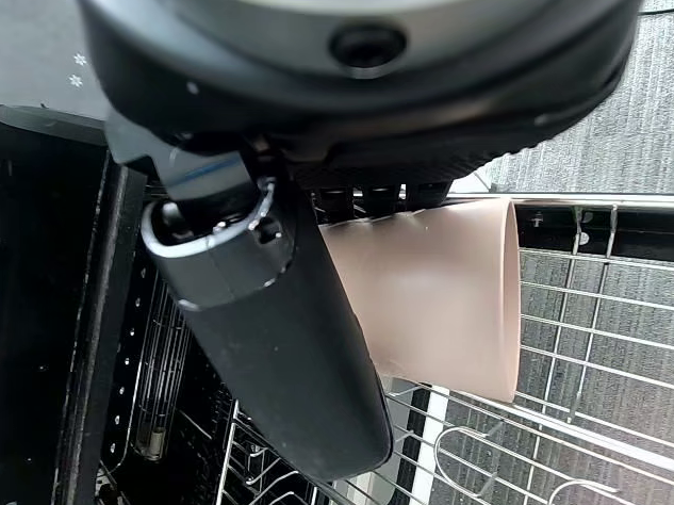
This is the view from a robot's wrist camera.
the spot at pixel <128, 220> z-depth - 158 mm
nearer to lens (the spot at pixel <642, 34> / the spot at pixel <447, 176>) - the spot at pixel <447, 176>
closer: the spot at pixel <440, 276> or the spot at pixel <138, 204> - the spot at pixel <440, 276>
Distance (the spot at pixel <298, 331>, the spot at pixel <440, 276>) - 66 mm
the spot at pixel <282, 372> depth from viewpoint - 65 mm
